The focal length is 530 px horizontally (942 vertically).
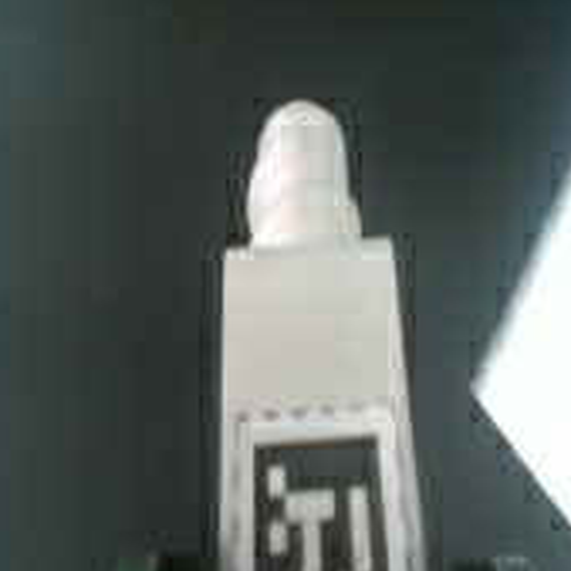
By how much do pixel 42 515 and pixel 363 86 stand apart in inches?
5.67

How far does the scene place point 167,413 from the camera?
18.7cm

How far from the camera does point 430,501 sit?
7.03 inches

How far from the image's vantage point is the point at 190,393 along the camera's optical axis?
18.8 centimetres

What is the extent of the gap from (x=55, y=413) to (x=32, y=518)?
0.021 meters

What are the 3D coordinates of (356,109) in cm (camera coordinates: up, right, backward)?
(3.7, 2.7, -20.2)

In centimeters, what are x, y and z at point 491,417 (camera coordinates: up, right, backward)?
(-2.5, 7.1, -18.3)

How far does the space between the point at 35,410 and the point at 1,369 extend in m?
0.016

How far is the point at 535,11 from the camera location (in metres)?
0.204

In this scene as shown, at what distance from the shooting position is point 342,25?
207mm

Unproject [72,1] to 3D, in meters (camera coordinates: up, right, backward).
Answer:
(0.063, -0.084, -0.214)

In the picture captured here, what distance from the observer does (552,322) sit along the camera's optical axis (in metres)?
0.187

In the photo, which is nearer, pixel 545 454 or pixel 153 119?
pixel 545 454

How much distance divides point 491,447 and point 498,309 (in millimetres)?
28

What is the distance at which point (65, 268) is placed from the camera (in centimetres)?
19.7

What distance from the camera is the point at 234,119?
203mm

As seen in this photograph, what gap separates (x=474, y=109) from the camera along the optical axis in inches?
7.86

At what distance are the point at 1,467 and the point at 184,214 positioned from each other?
0.081m

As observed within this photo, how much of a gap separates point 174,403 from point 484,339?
11.0cm
